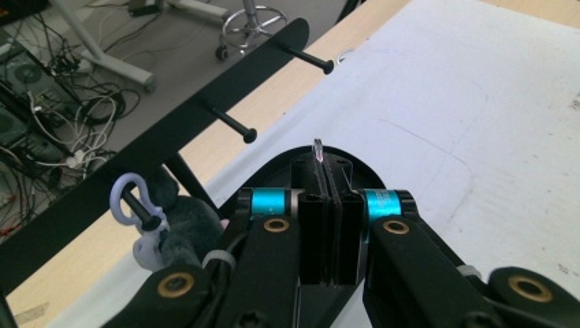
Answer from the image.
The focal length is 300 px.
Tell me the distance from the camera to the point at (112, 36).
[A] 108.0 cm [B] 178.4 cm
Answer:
[B]
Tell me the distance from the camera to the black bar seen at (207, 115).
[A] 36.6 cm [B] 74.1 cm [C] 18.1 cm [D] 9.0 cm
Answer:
[C]
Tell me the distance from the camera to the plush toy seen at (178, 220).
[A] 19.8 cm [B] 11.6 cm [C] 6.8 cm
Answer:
[A]
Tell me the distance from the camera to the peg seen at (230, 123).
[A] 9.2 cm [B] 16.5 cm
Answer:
[B]
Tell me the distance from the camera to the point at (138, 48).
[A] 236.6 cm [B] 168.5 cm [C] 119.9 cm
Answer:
[B]
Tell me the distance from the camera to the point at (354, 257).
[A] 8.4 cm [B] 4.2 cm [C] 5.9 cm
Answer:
[A]
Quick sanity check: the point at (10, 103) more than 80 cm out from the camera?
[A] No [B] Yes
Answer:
[B]
